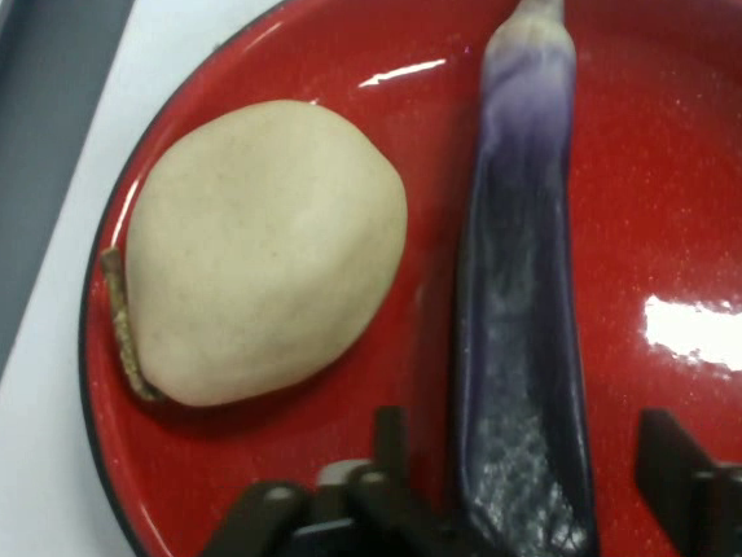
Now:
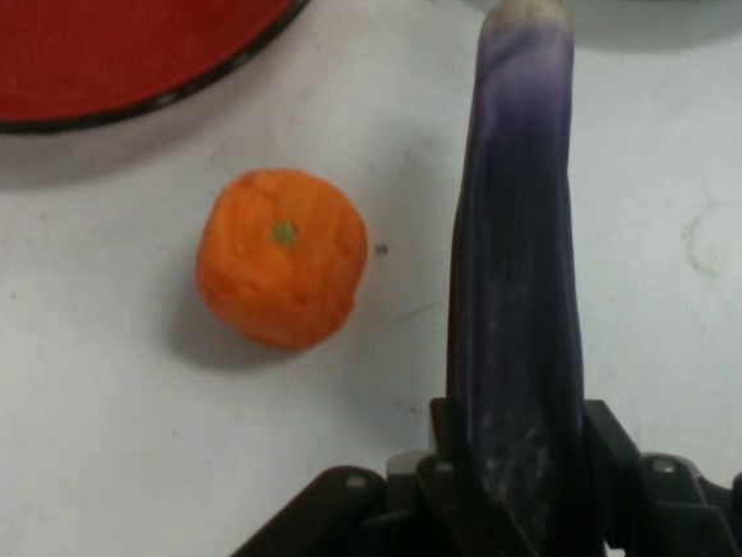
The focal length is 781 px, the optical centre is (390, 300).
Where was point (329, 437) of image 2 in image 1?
out of view
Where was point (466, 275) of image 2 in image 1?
moved
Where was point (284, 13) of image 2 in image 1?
out of view
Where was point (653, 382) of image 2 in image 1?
out of view
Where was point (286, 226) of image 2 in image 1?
out of view
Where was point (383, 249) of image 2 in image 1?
out of view
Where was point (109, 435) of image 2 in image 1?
out of view
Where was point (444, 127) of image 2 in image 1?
out of view
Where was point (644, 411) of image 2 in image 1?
out of view
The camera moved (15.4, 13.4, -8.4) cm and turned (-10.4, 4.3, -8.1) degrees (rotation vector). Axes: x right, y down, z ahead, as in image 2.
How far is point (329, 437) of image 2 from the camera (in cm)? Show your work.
Same point in image 1: out of view, so can't triangulate
Estimated depth ≈ 28.5 cm
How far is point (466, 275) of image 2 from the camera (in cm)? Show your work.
Same point in image 1: it moved, so can't triangulate
Estimated depth ≈ 18.6 cm
